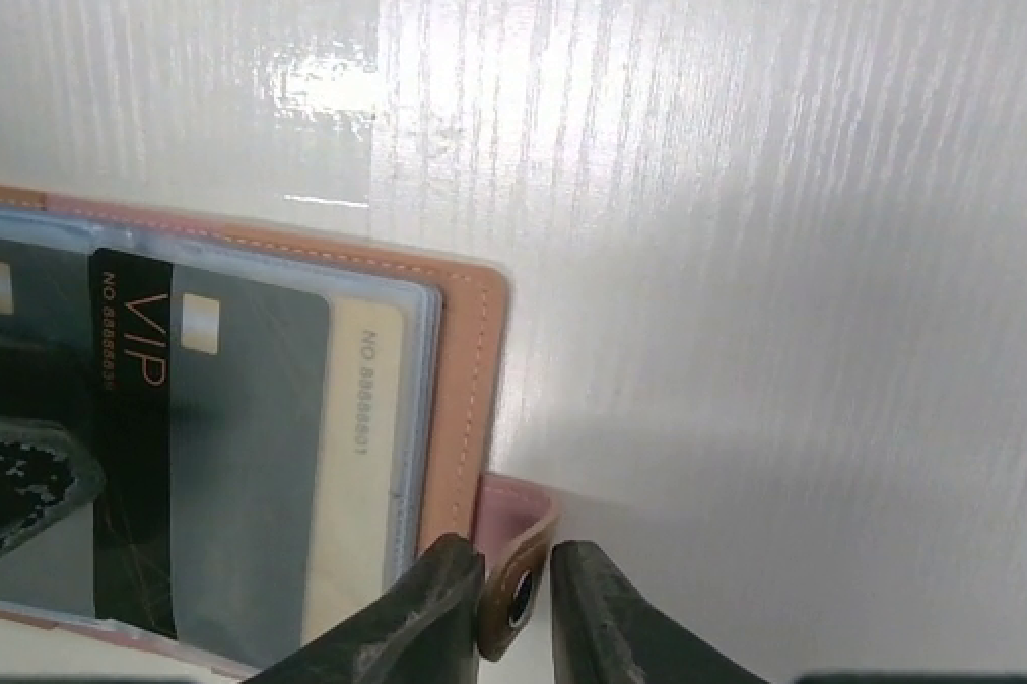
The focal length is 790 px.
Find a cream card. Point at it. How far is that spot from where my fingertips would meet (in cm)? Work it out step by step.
Where the fingertips would meet: at (526, 555), depth ≈ 14.9 cm
Cream card: at (362, 465), depth ≈ 16.4 cm
Forward = object depth − fingertip depth = 16.4 − 14.9 = 1.5 cm
Right of the fingertips ≈ -3.5 cm
Down from the fingertips ≈ -1.7 cm
Total distance = √(forward² + right² + down²) = √(1.5² + (-3.5)² + (-1.7)²) = 4.2 cm
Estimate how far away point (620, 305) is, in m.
0.155
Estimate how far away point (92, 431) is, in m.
0.165
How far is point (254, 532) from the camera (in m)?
0.168
